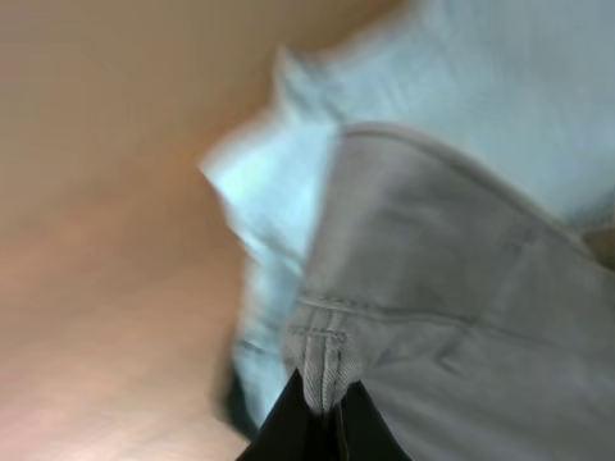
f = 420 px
Query: closer to camera: the spot at pixel (300,58) or the spot at pixel (98,421)?
1) the spot at pixel (300,58)
2) the spot at pixel (98,421)
Result: 2) the spot at pixel (98,421)
Query: At what distance from the camera does the spot at pixel (3,33) appear?
1) 57.5 cm
2) 5.7 cm
3) 26.6 cm
4) 12.3 cm
Result: 3) 26.6 cm
Query: What depth would a depth sensor at the camera report for the spot at pixel (42,397)?
1) 34.1 cm
2) 7.5 cm
3) 72.6 cm
4) 16.0 cm
Result: 1) 34.1 cm
Query: Checking: how far is the spot at pixel (69,137) from my camera right now?
1) 34.4 cm
2) 19.7 cm
Result: 1) 34.4 cm
Query: Kindly provide the distance between the spot at pixel (300,58) and the spot at pixel (69,137).
1) 30.8 cm
2) 20.7 cm
3) 14.0 cm
Result: 2) 20.7 cm
Query: How much distance separates the camera from the spot at pixel (28,141)?
1) 33.0 cm
2) 16.8 cm
3) 23.6 cm
Result: 1) 33.0 cm
